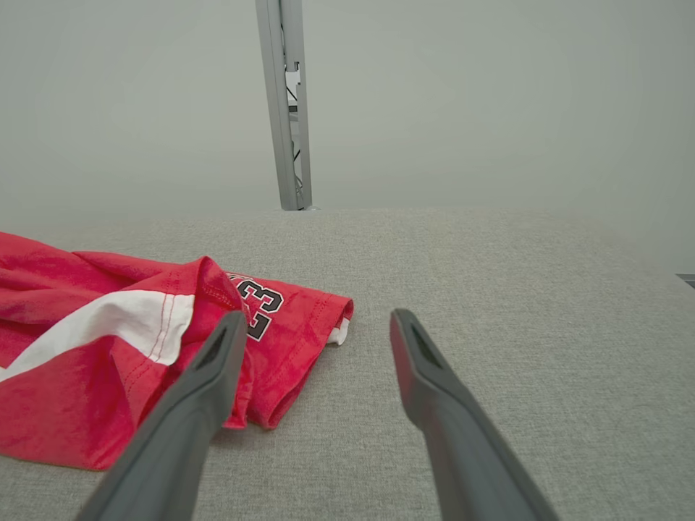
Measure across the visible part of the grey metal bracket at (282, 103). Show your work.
Actual size ≈ 6.9 cm
Endpoints: (268, 105), (306, 102)
Size in the image = √((306 - 268)² + (105 - 102)²) = 38 px
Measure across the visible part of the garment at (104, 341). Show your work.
Actual size ≈ 13.9 cm
Endpoints: (88, 467), (116, 254)
Size in the image = √((116 - 88)² + (467 - 254)²) = 215 px
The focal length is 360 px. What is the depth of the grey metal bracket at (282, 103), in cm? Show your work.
Depth = focal length × actual size / size in the image = 360 × 6.9 / 38 = 65.4 cm
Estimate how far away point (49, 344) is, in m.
0.198
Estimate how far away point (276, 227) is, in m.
0.409
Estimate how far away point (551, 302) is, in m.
0.281
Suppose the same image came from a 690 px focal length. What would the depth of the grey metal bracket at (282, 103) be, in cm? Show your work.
Depth = focal length × actual size / size in the image = 690 × 6.9 / 38 = 125.3 cm
